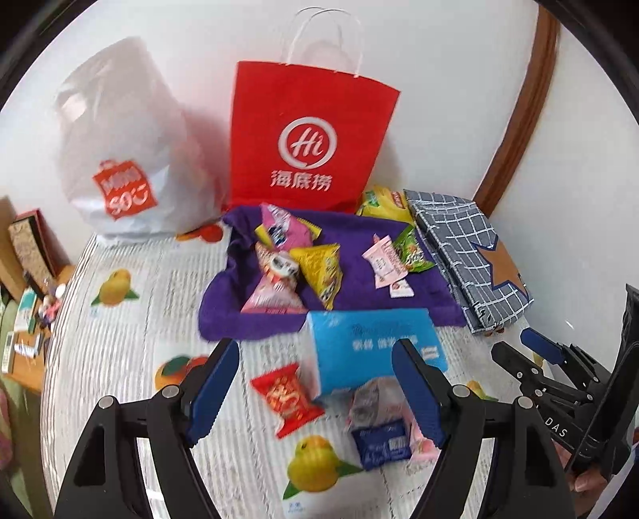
Input: From this vantage point, how far off is the spot at [325, 252] (cm)?
Output: 29.6 centimeters
Input: Is the spot at [263, 483] or the spot at [347, 103] the nearer one?
Output: The spot at [263, 483]
Input: I want to know how far the spot at [276, 153] is from the camera. Measure in cm.
Output: 32.6 centimeters
Input: Tell me the distance between the camera and the spot at [117, 316]. Measure in cm.
Output: 24.5 centimeters
Input: Distance of the spot at [407, 350] from the lens (cm)?
Output: 10.0 centimeters
Input: Let me check the distance from the spot at [347, 103] to the spot at [276, 153]. Measure in cm.
Output: 12.7 centimeters
Input: How far apart are the spot at [325, 252] and the spot at [407, 350] in real space, point to point (cm)?
Output: 20.8 centimeters
